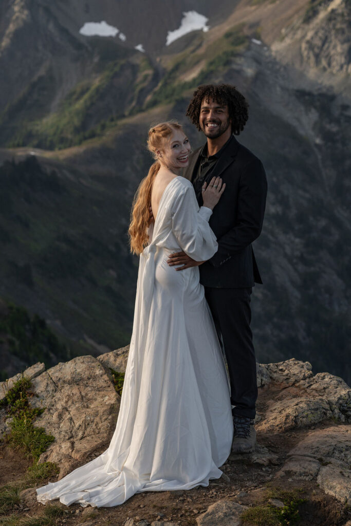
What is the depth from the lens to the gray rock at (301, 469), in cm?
425.8
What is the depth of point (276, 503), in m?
3.742
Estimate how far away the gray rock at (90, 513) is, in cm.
393.4
